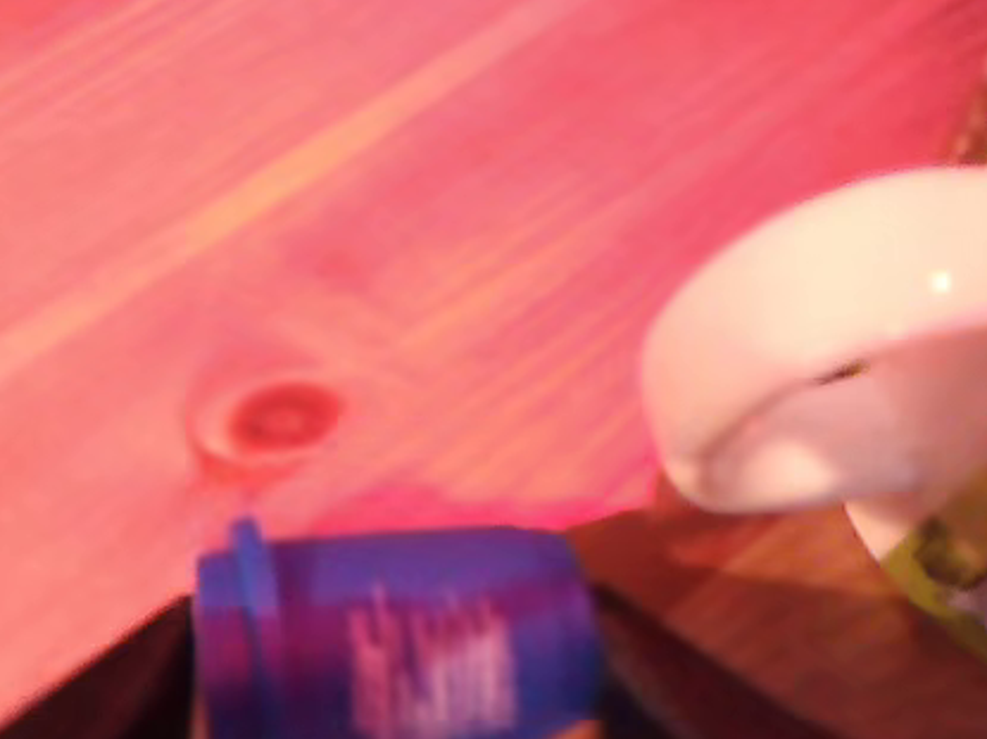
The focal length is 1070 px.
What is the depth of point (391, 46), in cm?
18.6
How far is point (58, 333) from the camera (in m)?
0.17
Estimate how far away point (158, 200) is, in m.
0.17
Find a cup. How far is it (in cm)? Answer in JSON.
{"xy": [362, 661], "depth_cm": 10.7}
